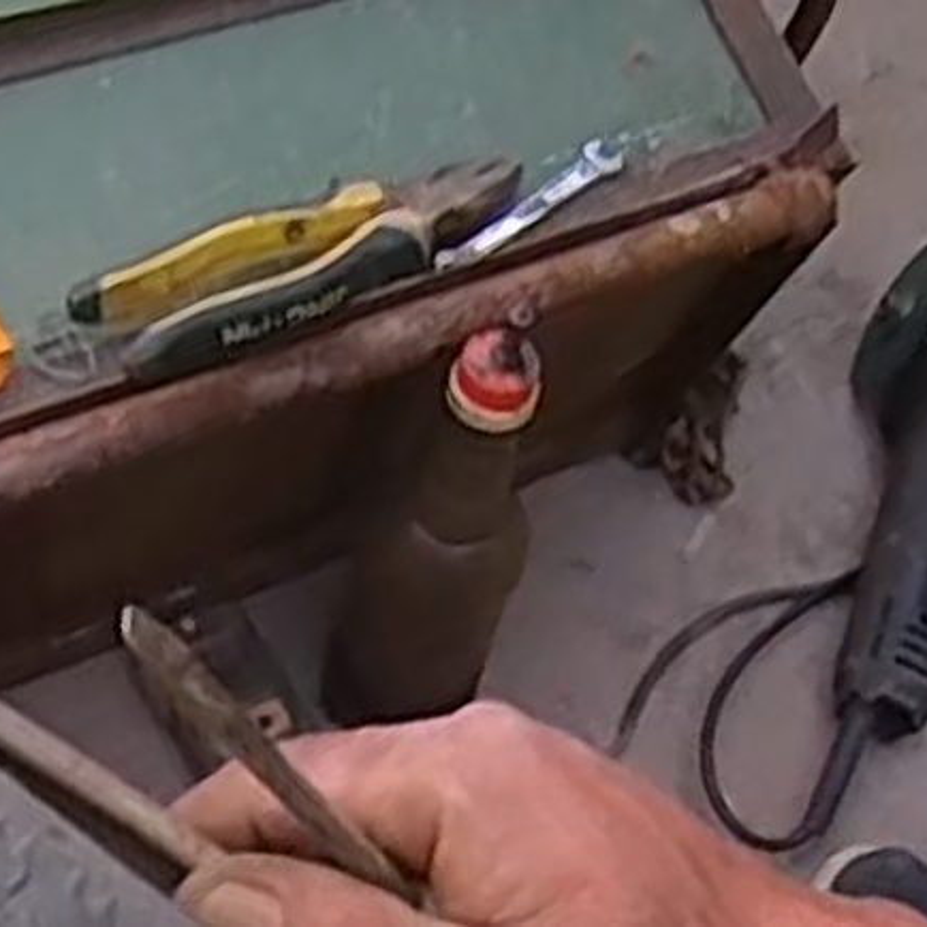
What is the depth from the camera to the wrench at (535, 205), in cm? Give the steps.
Edge pixels: (433, 265), (623, 145)
True size parallel to the image plane ≈ 9.5 cm
Apparent size = √((623 − 433)² + (265 − 145)²) = 225 px
Focal length ≈ 1690 px
Distance = focal length × true size / apparent size = 1690 × 9.5 / 225 = 71.4 cm
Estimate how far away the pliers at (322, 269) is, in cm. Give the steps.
Edge pixels: (106, 338), (521, 163)
True size parallel to the image plane ≈ 17.7 cm
Apparent size = √((521 − 106)² + (338 − 163)²) = 450 px
Distance = focal length × true size / apparent size = 1690 × 17.7 / 450 = 66.5 cm
